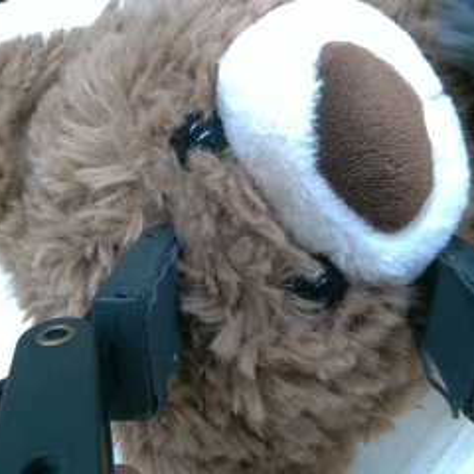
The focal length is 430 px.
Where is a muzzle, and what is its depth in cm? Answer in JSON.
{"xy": [346, 139], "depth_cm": 8.5}
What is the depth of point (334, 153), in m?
0.085
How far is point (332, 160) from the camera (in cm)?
8.5
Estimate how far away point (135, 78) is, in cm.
10.3
